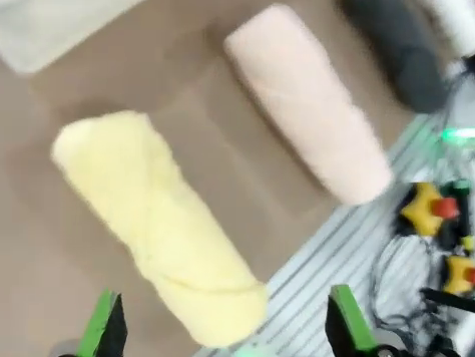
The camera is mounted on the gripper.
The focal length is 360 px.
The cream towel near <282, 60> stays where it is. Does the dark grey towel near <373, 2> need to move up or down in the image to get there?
Down.
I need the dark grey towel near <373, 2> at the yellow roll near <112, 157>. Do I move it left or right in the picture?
Left.
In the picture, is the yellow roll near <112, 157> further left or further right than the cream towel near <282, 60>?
Left.
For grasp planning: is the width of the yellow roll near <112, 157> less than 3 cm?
No.
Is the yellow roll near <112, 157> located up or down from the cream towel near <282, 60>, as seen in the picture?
Down.
